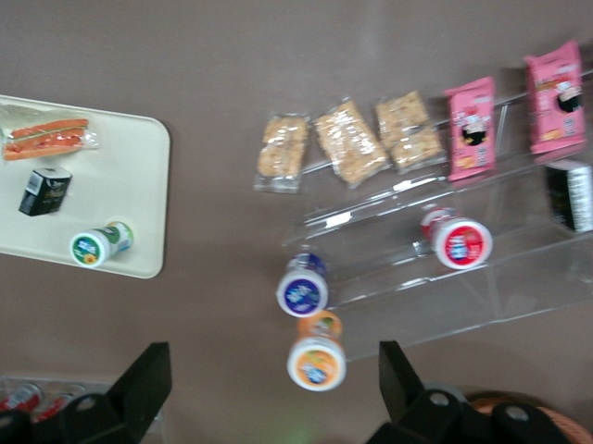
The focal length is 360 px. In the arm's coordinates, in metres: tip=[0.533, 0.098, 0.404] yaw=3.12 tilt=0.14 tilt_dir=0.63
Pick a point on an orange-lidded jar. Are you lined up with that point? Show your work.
Orange-lidded jar: pixel (316, 360)
Going straight down, the gripper lands at: (325, 200)
Gap right in the image ~ 0.002 m
Gap up in the image ~ -0.126 m
Image right, in the arm's axes = (cos(yaw), sin(yaw)) = (cos(3.12), sin(3.12)) = (-1.000, 0.022)
Image up, in the arm's axes = (-sin(yaw), cos(yaw)) = (-0.022, -1.000)
Move = gap right * image right + gap up * image up = 0.002 * (-1.000, 0.022) + (-0.126) * (-0.022, -1.000) = (0.001, 0.126) m
New position = tip + move = (0.533, 0.098) + (0.001, 0.126) = (0.534, 0.224) m
Distance to move = sqrt(0.001**2 + 0.126**2) = 0.126 m
Lined up (within 0.02 m)? 0.126 >= 0.02, so no
